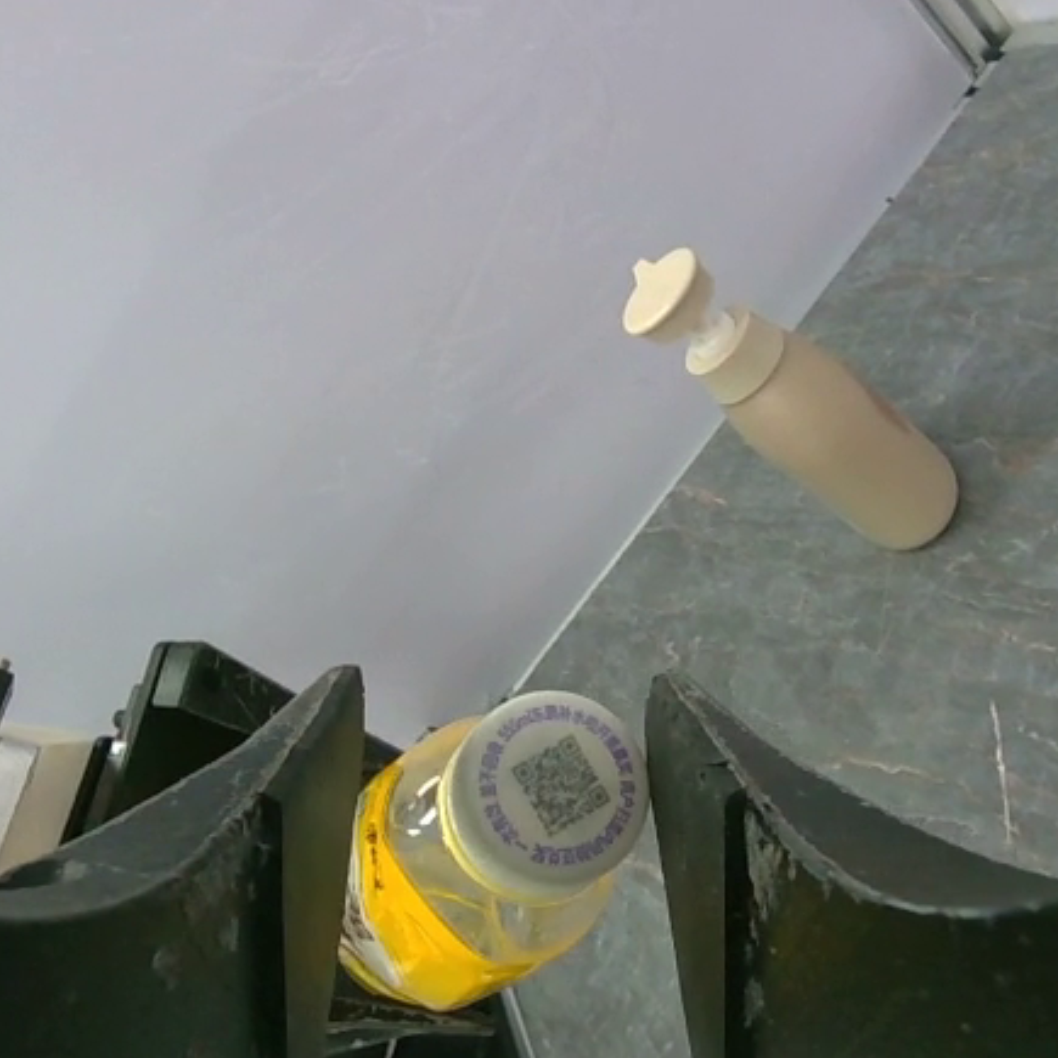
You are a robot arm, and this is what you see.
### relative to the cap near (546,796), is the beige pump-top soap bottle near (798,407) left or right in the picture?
Right.

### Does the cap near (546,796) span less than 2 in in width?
Yes.

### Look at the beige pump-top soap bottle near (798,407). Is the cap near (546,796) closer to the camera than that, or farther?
Closer.

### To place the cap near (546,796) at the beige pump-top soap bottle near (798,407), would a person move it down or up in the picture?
Up.

